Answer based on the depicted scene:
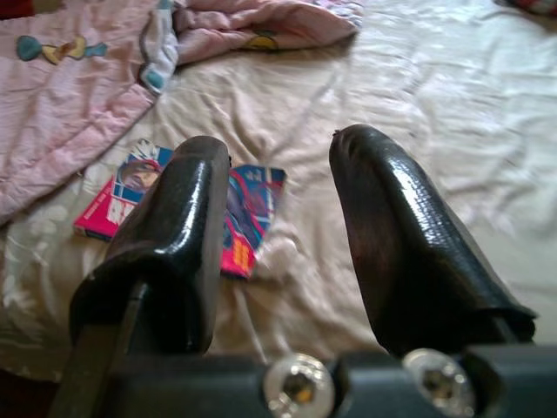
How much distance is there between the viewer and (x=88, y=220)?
1.298 ft

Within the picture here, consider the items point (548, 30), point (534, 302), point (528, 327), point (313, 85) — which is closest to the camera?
point (528, 327)

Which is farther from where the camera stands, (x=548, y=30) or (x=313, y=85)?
(x=548, y=30)

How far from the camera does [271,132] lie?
1.704 ft

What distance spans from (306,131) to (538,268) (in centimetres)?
33.7

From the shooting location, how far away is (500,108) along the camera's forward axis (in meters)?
0.593

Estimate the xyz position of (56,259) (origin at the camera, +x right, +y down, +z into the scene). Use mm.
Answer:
(-243, 60, 384)

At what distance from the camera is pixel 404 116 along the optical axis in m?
0.568

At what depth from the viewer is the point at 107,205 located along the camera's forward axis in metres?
0.411

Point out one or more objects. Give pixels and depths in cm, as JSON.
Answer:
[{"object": "thin pink-and-blue glossy comic book", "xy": [248, 209], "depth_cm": 40.9}]

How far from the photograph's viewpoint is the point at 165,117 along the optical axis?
536mm

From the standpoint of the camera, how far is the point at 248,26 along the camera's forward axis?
66.8 centimetres

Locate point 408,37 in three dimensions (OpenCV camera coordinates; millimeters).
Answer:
(282, -359, 749)

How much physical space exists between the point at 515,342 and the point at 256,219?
0.347 meters

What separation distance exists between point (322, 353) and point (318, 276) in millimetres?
77

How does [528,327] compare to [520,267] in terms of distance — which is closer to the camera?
[528,327]

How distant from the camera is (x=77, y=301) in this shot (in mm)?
66

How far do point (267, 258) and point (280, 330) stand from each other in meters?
0.073
